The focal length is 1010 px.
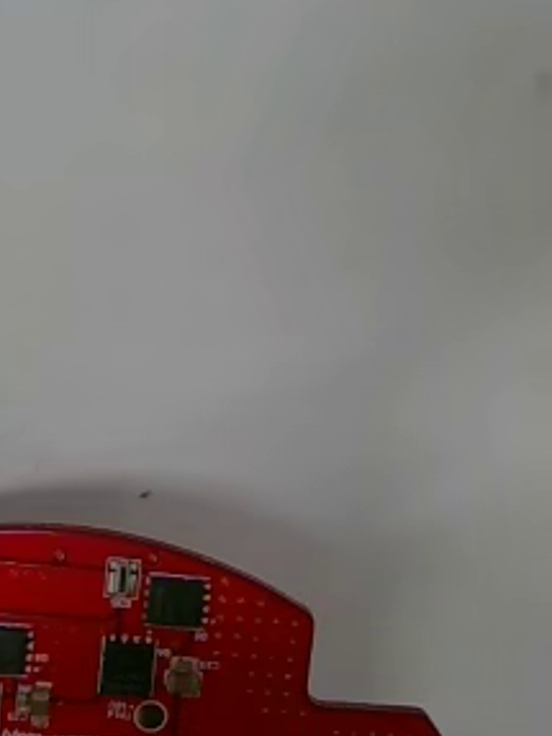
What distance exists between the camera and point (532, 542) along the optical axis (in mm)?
136

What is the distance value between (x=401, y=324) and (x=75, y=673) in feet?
0.18

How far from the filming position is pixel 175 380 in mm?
119

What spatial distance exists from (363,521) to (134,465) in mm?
30

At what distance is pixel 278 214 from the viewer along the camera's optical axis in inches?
4.53

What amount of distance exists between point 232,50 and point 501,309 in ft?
0.15

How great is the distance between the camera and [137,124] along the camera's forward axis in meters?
0.11

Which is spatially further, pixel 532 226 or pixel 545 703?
pixel 545 703

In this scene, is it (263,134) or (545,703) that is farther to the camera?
(545,703)

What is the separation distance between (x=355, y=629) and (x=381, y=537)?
0.53 inches

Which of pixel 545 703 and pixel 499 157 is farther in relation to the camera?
pixel 545 703

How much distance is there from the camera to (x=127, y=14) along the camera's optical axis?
0.346 ft

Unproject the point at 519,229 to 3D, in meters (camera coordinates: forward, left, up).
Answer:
(0.122, -0.030, 0.017)

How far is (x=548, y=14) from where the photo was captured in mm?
114

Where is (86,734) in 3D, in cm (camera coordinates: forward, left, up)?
(11.4, 2.1, -4.1)

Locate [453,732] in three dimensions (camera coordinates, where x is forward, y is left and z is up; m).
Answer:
(0.143, -0.025, -0.051)

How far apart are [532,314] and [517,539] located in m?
0.03

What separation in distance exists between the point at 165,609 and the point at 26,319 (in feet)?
0.12

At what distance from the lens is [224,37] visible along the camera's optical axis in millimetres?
108

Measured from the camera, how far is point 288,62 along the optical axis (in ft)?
0.36

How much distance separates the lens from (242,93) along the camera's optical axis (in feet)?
0.36
